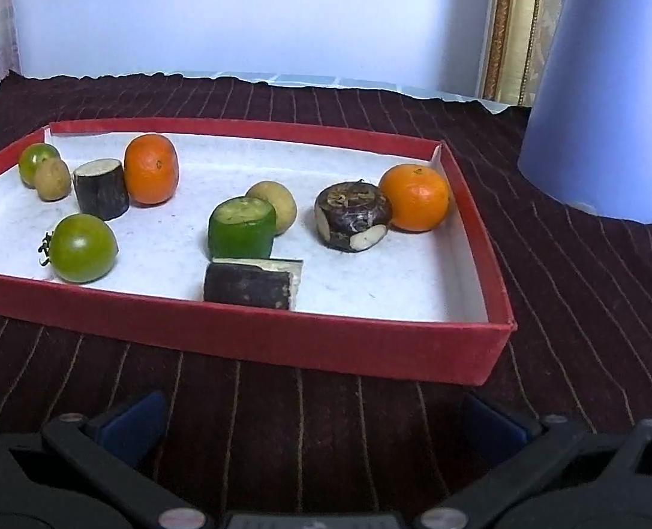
nearest pick (the surface at column 216, row 485, the surface at column 135, row 327) - the surface at column 216, row 485
depth reading for the surface at column 230, row 186 - 28.5 cm
additional distance the surface at column 288, row 9 beyond the surface at column 534, row 131 - 43.8 cm
the surface at column 558, row 83 z distance from camera - 30.4 cm
sensor-to-surface at column 610, row 392 distance - 16.0 cm
